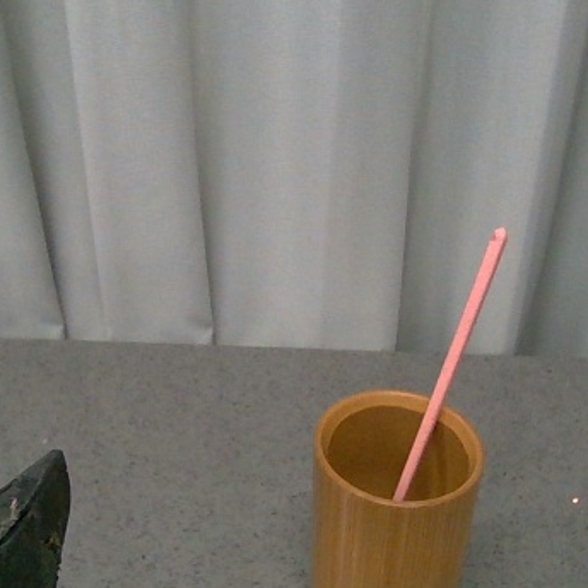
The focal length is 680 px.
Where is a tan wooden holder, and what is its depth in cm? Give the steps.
Location: (397, 529)
Endpoints: (315, 530), (469, 533)
Size in pixels = √((469 - 315)² + (533 - 530)²) = 154 px
Real size ≈ 7.4 cm
Depth = focal length × real size / size in pixels = 680 × 7.4 / 154 = 32.7 cm
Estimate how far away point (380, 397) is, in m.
0.358
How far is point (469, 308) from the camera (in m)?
0.341
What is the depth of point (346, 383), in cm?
58.2
